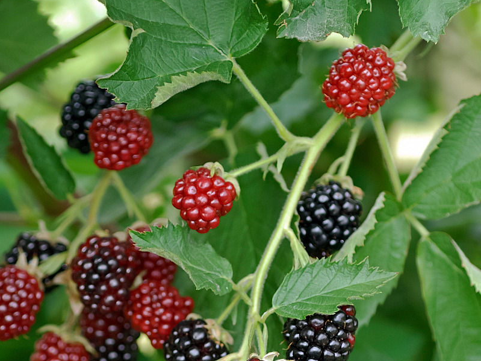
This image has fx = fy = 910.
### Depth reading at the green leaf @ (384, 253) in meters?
~0.292 m

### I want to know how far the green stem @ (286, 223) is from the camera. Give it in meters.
~0.260 m

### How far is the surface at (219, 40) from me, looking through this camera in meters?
~0.274 m

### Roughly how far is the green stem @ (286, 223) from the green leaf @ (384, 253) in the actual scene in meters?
~0.049 m

